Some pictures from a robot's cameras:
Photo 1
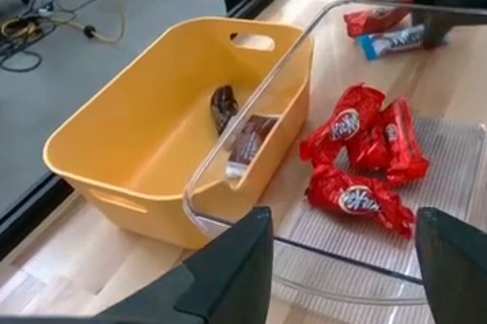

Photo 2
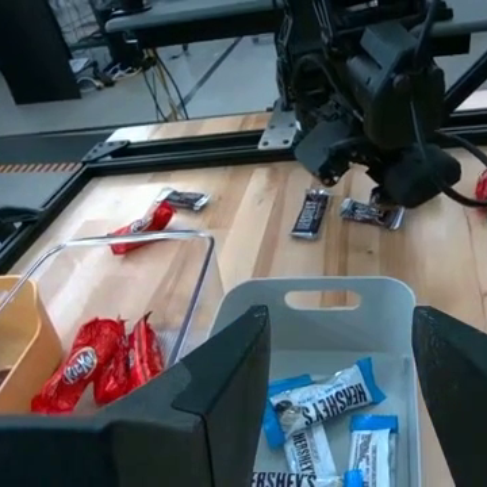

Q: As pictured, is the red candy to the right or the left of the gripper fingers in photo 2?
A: left
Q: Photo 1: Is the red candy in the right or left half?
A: right
